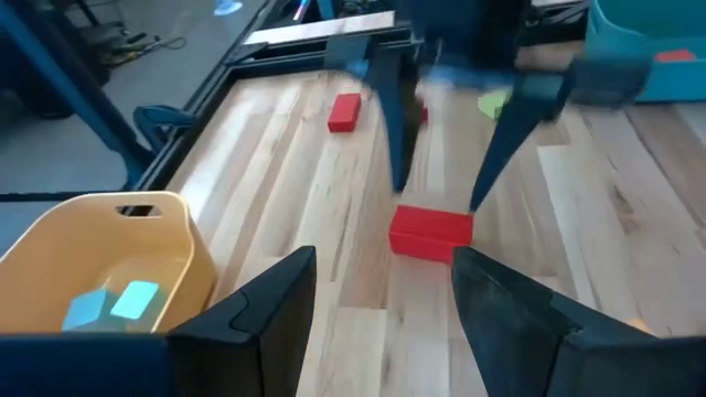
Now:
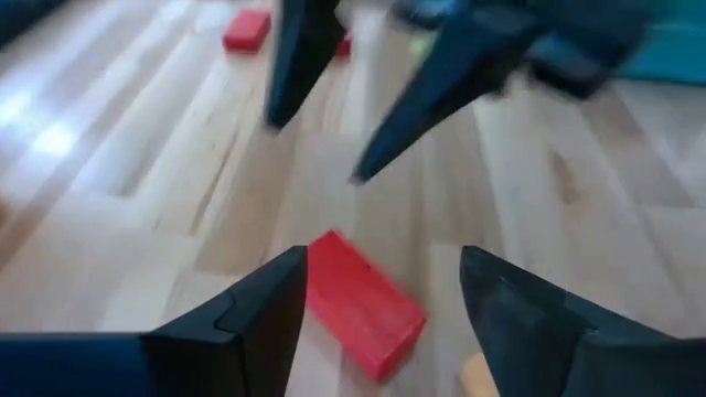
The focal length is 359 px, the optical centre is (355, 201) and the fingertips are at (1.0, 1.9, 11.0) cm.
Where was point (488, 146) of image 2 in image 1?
[549, 181]
